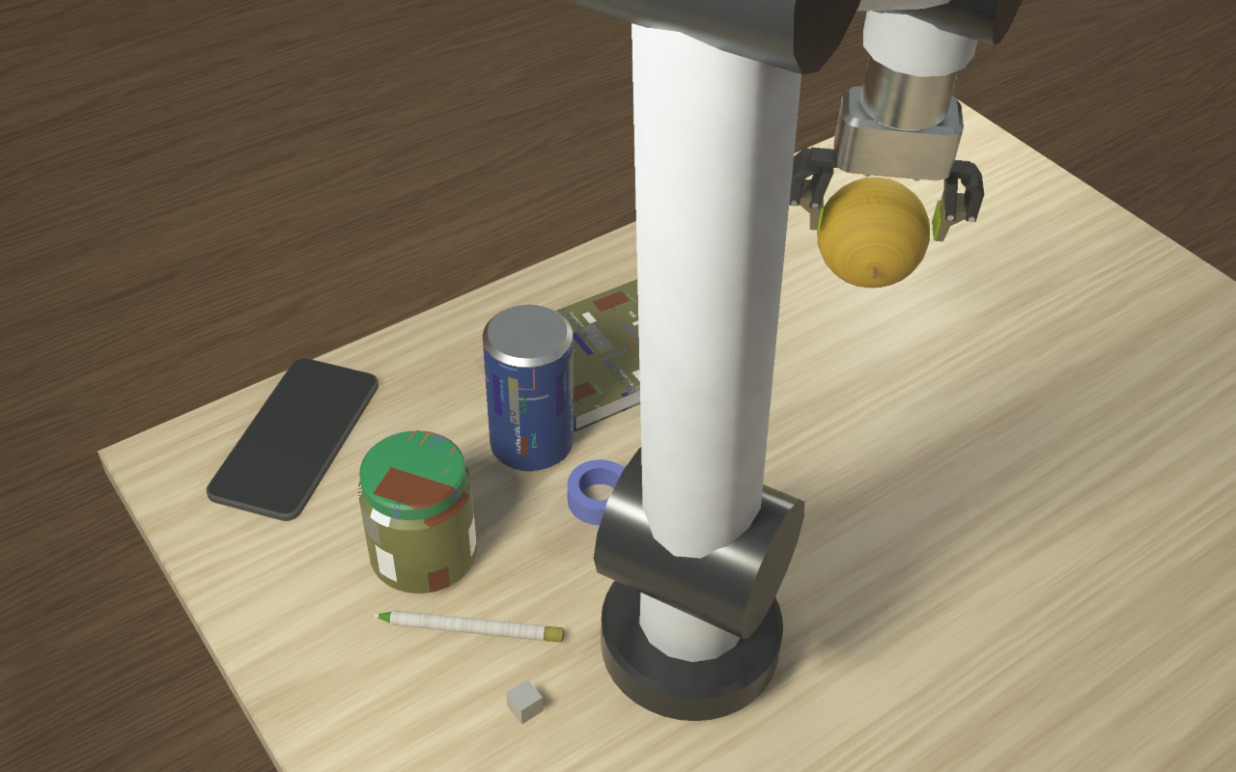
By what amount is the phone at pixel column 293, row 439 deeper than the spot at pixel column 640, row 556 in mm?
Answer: 236
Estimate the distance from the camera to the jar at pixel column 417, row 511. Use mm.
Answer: 908
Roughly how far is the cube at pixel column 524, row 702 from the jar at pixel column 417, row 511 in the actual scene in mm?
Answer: 144
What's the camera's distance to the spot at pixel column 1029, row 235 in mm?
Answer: 1275
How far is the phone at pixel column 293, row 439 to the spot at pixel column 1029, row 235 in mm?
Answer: 699
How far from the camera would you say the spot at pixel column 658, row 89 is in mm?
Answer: 561
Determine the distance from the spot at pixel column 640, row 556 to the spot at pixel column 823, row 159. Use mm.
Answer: 319
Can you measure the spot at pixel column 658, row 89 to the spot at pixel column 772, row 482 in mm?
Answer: 541
